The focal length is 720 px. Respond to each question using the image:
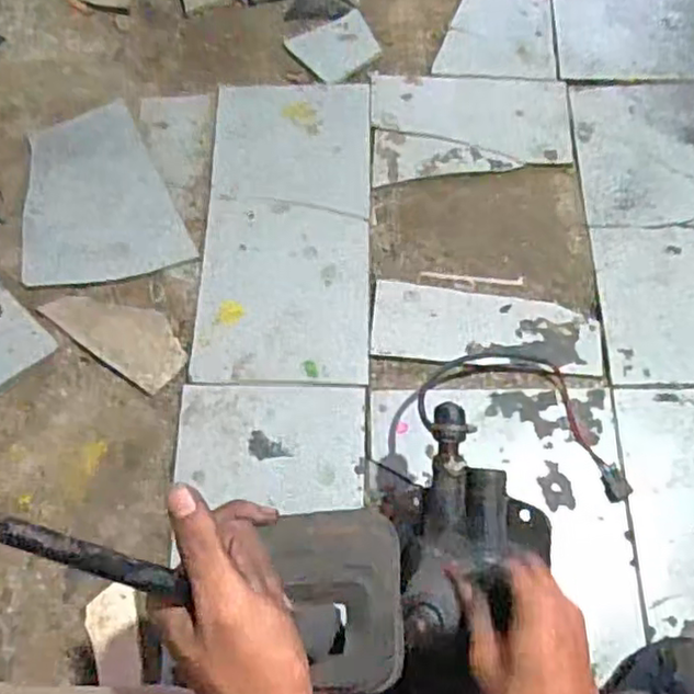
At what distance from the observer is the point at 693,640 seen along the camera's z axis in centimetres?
64.0

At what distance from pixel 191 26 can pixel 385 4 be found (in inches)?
9.64

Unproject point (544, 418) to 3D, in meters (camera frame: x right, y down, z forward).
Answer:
(0.200, 0.072, 0.727)

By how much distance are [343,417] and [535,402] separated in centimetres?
19.7

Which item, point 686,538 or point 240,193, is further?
point 240,193

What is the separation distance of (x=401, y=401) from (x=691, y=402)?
293 mm

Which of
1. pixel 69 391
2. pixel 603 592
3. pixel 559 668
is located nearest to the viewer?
pixel 559 668

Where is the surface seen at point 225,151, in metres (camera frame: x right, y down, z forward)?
(-0.143, -0.229, 0.838)

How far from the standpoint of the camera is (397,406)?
0.735 meters

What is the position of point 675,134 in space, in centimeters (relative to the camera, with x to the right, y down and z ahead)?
(37.8, -24.4, 81.9)

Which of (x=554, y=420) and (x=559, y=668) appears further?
(x=554, y=420)

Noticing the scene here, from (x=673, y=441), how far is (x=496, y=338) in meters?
0.201

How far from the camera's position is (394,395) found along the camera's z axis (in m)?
0.739

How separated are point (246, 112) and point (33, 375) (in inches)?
15.21

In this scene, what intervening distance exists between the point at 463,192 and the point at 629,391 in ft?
0.926

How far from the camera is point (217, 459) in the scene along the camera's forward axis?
0.713 metres

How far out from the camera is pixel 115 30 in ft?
2.897

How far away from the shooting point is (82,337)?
0.763 m

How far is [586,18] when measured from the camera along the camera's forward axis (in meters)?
0.875

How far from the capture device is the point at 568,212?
2.629ft

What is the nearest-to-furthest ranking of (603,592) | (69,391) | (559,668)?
(559,668), (603,592), (69,391)

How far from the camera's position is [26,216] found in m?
0.802
